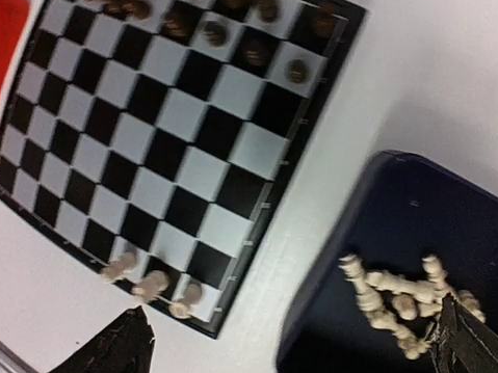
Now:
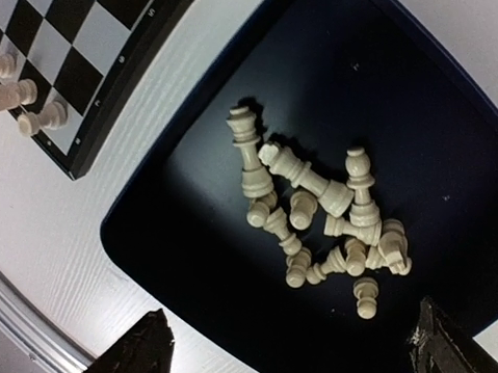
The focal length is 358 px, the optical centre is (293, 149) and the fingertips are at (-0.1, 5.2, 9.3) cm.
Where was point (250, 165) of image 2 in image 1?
[363, 290]
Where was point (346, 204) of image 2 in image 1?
[432, 292]
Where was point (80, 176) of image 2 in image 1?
[221, 335]
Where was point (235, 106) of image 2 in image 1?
[344, 255]
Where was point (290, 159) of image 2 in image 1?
[390, 277]
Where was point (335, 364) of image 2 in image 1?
out of view
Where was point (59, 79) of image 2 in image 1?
[191, 266]
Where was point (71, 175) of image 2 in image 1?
[213, 335]
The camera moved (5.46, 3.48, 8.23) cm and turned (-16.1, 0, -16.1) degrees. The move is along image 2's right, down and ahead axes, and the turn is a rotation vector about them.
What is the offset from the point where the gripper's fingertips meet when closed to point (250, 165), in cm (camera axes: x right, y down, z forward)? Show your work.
In image 1: (363, 290)
Lens distortion: large, but it has little effect on this depth
Without the rotation = (363, 290) rotated by (16.1, 0, 16.1) degrees = (333, 197)
Disparity in x = 333 - 250 = 83 px
Pixels from centre = 333 - 293 = 40 px
Depth = (focal length × move right - pixels from centre × move ahead) / disparity = (358 × 5.46 - 40 × 8.23) / 83 = (1954.68 - 329.2) / 83 = 1625.48 / 83 = 19.6 cm
Right of the camera = (x - centre x) × depth / focal length = (250 - 293) × 19.6 / 358 = -2.4 cm
Down from the camera = (y - centre y) × depth / focal length = (165 - 149) × 19.6 / 358 = 0.9 cm
From the fingertips = (right, down, depth) - fingertips = (-2.4, 0.9, 19.6) - (-0.1, 5.2, 9.3) = (-2.3, -4.3, 10.3) cm
Between the fingers? no
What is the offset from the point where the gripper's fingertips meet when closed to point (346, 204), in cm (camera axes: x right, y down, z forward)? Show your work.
In image 1: (432, 292)
Lens distortion: too large to triangulate
Depth by eye ≈ 18.4 cm
Right of the camera = (x - centre x) × depth / focal length = (346 - 293) × 18.4 / 358 = 2.7 cm
Down from the camera = (y - centre y) × depth / focal length = (204 - 149) × 18.4 / 358 = 2.8 cm
From the fingertips = (right, down, depth) - fingertips = (2.7, 2.8, 18.4) - (-0.1, 5.2, 9.3) = (2.8, -2.4, 9.1) cm
Between the fingers? no
